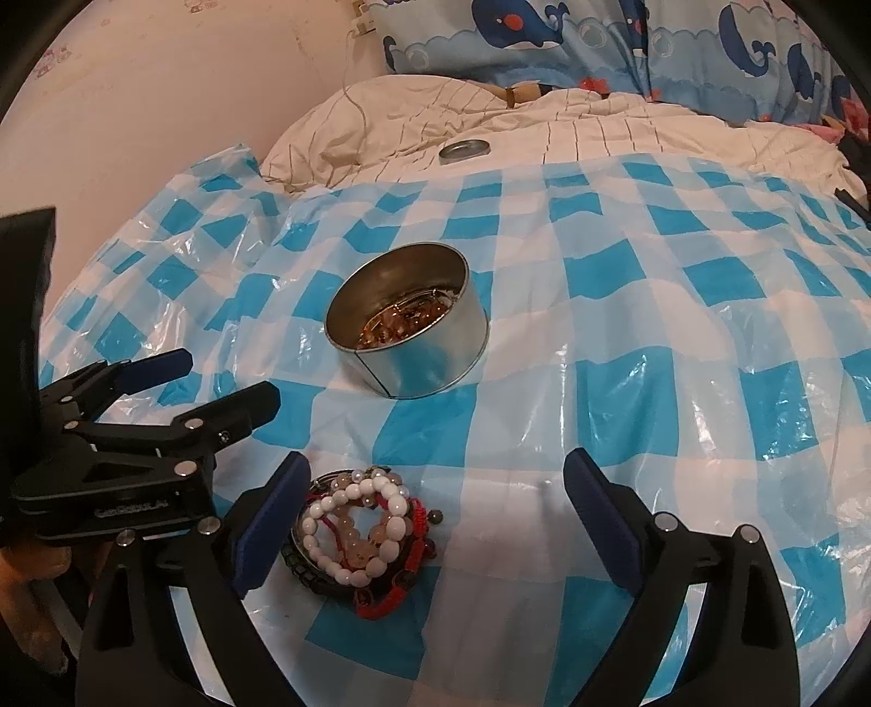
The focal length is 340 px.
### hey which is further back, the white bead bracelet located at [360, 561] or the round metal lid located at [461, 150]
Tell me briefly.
My answer is the round metal lid.

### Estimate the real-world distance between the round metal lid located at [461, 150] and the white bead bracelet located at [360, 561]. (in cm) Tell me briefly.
Best guess: 65.1 cm.

